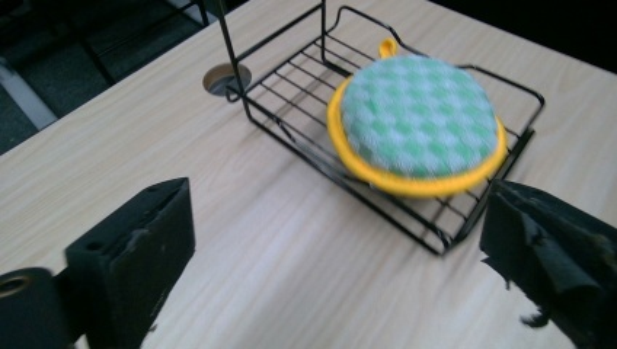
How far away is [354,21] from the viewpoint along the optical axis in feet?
1.191

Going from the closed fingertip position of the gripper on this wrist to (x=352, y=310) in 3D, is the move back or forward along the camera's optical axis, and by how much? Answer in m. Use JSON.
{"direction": "forward", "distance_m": 0.092}

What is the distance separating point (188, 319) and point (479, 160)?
21.4cm

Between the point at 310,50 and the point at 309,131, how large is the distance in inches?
4.33

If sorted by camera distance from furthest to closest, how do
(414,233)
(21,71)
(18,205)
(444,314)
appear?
(21,71) > (18,205) > (414,233) > (444,314)

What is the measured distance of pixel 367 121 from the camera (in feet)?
0.703

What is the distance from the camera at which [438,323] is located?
0.201 meters

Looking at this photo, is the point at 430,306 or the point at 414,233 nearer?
the point at 430,306

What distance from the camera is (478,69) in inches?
12.13

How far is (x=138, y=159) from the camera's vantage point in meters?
0.272

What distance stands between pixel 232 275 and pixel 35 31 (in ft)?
6.008

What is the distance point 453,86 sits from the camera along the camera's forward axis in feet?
0.735

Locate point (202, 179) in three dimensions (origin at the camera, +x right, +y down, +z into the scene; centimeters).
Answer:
(-8.7, 0.4, 25.9)

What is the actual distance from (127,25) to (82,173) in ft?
4.782

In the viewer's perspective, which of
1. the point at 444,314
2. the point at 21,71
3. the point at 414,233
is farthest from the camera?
the point at 21,71

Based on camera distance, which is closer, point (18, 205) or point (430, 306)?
point (430, 306)

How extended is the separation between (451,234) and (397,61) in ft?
0.447

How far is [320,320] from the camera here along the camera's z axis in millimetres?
203

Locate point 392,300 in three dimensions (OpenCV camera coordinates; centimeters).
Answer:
(5.5, 8.3, 20.9)

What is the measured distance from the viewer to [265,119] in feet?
0.951

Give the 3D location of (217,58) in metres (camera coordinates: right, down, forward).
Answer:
(-0.098, -0.124, 0.338)

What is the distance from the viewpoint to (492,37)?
34.5cm

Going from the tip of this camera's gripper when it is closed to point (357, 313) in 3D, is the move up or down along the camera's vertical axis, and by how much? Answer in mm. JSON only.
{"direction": "down", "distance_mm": 83}

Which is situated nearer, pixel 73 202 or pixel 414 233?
pixel 414 233

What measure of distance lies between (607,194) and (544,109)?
89 mm

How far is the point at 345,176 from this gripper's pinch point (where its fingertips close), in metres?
0.144

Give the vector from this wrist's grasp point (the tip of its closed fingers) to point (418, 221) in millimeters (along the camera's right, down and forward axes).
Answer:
(67, 25, 107)
